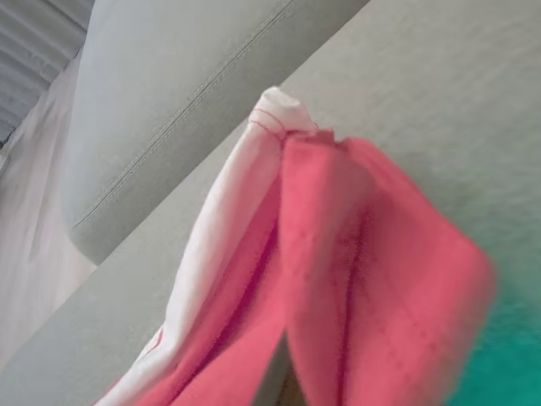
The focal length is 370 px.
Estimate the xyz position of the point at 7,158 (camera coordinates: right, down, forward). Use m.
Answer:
(-1.944, -0.328, 3.192)

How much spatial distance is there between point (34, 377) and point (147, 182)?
0.233 m

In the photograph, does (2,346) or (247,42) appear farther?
(2,346)

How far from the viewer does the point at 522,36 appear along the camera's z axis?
0.134 meters

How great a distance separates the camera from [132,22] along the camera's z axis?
0.631 metres

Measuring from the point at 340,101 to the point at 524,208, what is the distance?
0.117 metres

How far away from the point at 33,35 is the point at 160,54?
3386 mm

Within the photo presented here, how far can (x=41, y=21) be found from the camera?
3188mm

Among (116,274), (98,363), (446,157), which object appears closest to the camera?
(446,157)

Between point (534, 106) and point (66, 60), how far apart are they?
3862mm

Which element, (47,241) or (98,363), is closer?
(98,363)

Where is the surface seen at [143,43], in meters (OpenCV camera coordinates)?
(-0.165, -0.212, 0.543)

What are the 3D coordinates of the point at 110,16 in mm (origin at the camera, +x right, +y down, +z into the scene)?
(-296, -351, 777)

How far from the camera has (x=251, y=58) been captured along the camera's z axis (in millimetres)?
414

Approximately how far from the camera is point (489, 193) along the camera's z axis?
0.114 m

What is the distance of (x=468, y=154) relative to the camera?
126 millimetres

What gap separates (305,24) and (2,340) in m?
1.679

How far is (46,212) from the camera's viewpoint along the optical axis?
6.125ft

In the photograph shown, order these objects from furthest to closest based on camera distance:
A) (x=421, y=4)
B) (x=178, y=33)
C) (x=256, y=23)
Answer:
(x=178, y=33) → (x=256, y=23) → (x=421, y=4)

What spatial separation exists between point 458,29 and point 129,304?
0.242 m

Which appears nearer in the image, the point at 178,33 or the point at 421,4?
the point at 421,4

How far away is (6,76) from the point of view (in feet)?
11.076

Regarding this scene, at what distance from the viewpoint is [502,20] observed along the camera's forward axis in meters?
0.146
